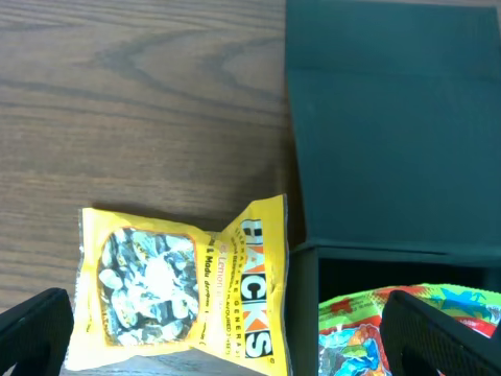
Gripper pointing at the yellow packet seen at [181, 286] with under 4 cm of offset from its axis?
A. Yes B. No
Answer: B
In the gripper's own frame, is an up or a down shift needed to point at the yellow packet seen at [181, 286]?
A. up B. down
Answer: B
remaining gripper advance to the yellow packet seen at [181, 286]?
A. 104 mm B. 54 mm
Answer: A
